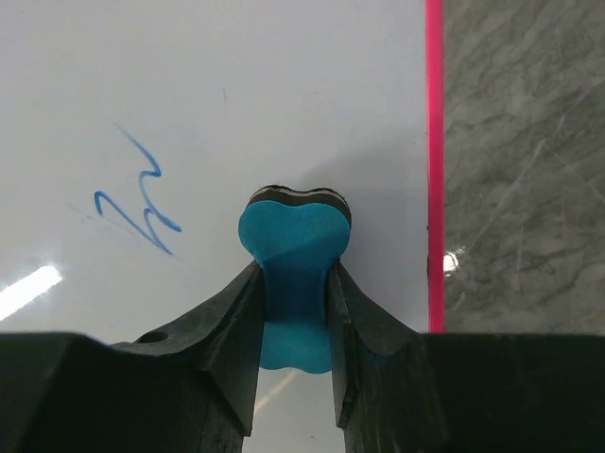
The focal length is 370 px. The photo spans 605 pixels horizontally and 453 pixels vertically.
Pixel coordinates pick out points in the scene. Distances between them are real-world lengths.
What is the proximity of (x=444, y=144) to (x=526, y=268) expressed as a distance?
0.10 metres

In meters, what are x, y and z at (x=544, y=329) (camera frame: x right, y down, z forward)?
(0.133, 0.060, 0.209)

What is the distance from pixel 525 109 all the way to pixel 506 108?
0.039ft

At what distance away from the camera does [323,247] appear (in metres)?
0.13

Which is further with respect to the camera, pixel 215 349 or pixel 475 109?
pixel 475 109

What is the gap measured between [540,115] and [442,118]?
0.07m

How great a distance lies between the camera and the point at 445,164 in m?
0.26

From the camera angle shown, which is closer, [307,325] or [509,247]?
[307,325]

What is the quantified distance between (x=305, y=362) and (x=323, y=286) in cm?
3.3

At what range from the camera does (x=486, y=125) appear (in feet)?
0.78

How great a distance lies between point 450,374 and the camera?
32mm

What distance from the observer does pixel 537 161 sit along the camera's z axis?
0.695 ft

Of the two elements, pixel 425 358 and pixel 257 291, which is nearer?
pixel 425 358

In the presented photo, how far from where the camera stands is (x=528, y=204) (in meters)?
0.22

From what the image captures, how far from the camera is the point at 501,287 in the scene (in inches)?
9.02

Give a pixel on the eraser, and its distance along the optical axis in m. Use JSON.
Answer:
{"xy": [293, 245], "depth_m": 0.126}

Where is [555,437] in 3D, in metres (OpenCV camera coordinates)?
(0.019, 0.017, 0.029)

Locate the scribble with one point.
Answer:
(142, 203)

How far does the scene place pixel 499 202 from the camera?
0.23m
